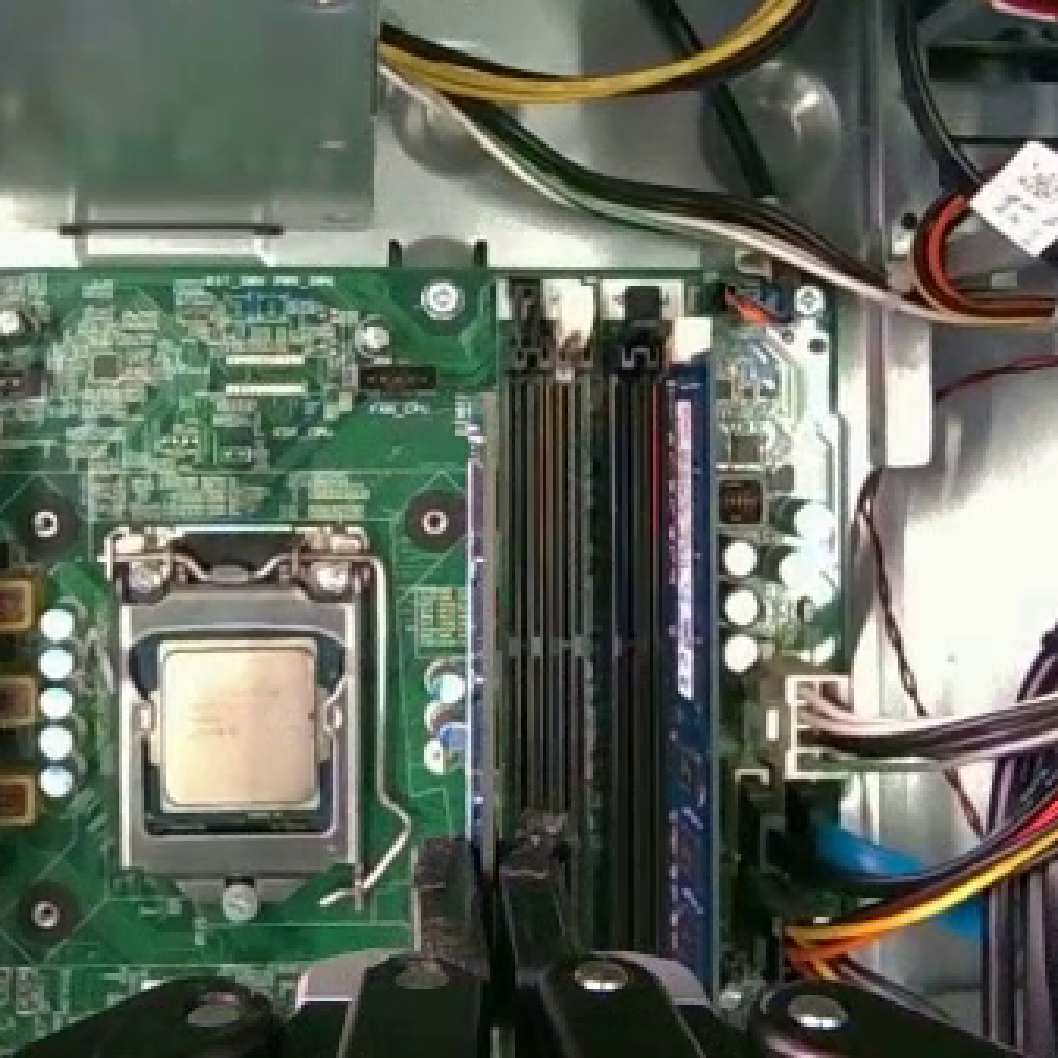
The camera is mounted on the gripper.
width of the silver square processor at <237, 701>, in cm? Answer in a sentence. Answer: For the silver square processor at <237, 701>, the width is 3.1 cm.
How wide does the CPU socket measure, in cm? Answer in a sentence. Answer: The width across the CPU socket works out to 4.5 cm.
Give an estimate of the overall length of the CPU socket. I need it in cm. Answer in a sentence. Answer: Tip to tip, the CPU socket measures about 6.7 cm.
